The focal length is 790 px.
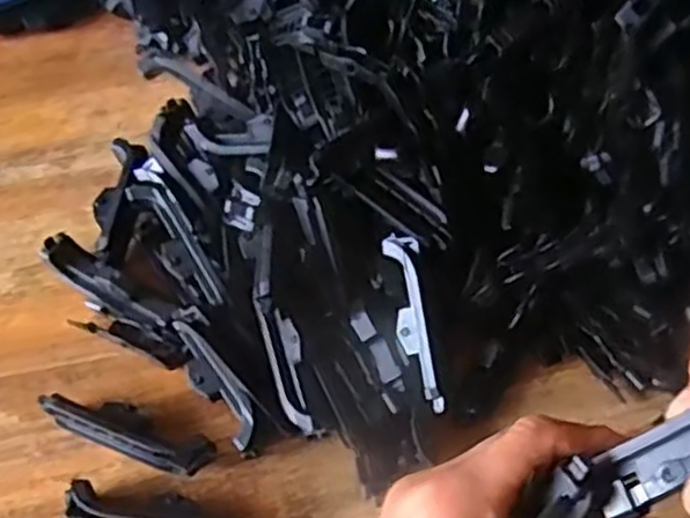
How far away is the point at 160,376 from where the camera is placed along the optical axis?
0.357m

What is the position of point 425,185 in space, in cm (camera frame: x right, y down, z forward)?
(3.6, -3.0, 33.6)

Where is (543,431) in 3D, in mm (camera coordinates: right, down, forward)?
(61, 53, 229)

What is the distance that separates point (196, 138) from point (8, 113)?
0.400 feet

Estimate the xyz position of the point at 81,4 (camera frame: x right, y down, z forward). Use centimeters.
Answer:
(-14.6, -14.2, 49.0)

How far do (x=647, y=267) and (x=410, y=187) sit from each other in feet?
0.362

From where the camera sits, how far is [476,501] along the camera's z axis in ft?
0.707

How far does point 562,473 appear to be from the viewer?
222 mm

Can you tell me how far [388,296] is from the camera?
1.114 ft

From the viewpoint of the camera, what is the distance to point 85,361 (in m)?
0.367

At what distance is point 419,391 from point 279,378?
5.9 cm

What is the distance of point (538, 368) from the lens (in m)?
0.348

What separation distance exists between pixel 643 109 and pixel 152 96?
0.262 m

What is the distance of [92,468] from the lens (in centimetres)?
33.4

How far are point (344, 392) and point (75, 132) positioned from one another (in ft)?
0.722

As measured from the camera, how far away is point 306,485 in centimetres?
32.6

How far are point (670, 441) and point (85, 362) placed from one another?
257 millimetres

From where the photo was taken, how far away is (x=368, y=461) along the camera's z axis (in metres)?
0.319
